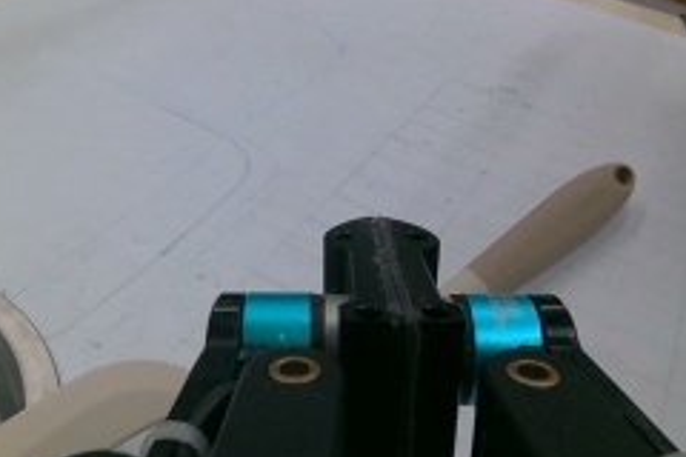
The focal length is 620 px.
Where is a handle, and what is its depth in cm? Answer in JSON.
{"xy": [550, 224], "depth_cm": 24.0}
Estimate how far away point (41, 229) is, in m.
0.23
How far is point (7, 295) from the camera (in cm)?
20.4
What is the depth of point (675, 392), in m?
0.20
